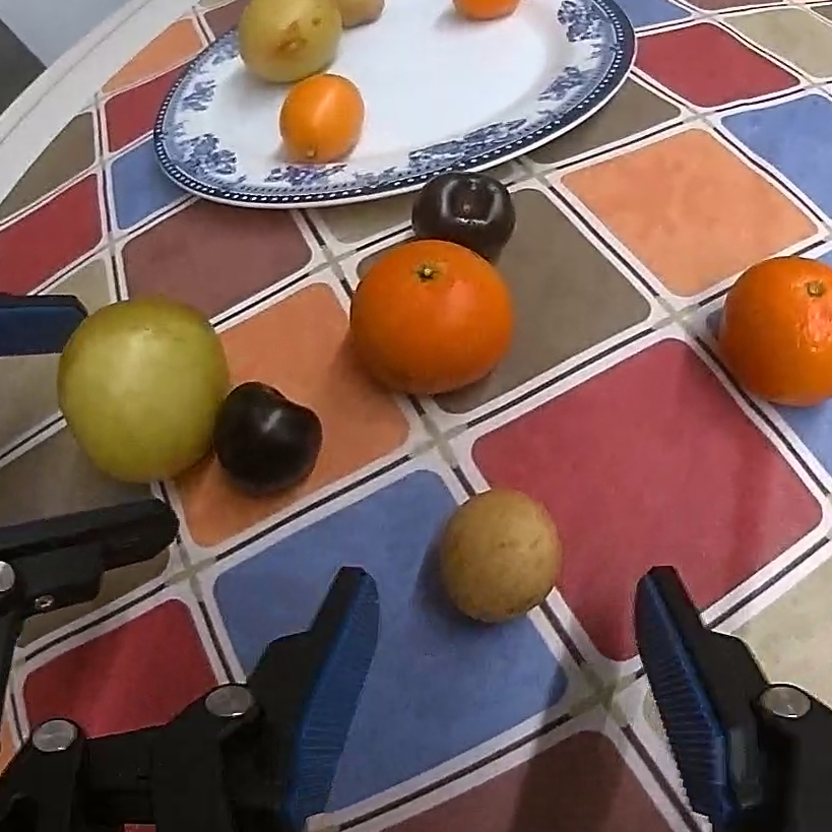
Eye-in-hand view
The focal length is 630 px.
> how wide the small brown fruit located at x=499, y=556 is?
About 2.7 cm.
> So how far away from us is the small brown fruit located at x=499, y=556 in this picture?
About 12.3 cm.
